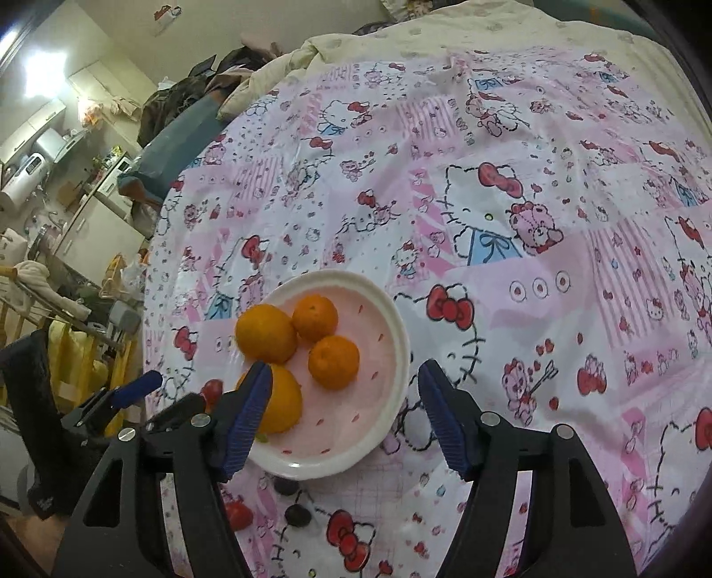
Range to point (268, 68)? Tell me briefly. The camera sees point (268, 68) at a depth of 633 millimeters.
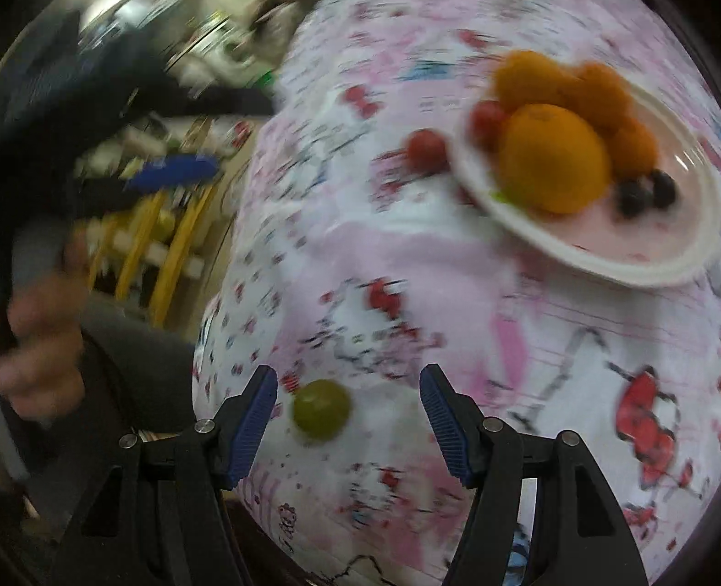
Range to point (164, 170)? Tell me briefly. The camera sees point (164, 170) at a depth of 131 millimeters.
